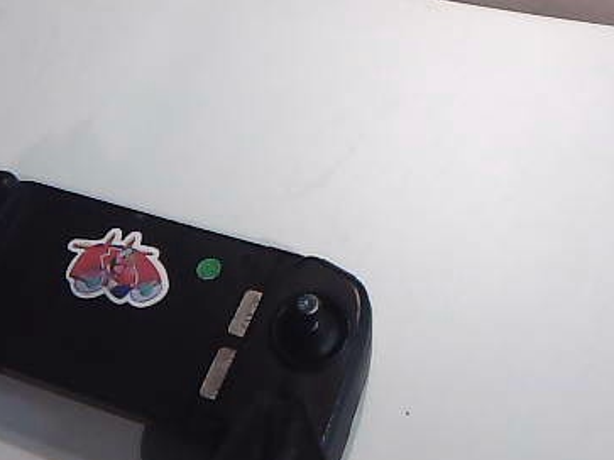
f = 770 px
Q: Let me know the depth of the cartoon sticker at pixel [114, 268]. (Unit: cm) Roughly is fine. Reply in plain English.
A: From the lens, the cartoon sticker at pixel [114, 268] is about 32 cm away.
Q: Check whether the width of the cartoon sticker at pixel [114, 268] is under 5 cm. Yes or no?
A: yes
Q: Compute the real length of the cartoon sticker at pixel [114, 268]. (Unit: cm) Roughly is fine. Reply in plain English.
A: Based on the photo, the length of the cartoon sticker at pixel [114, 268] is estimated at 4 cm.
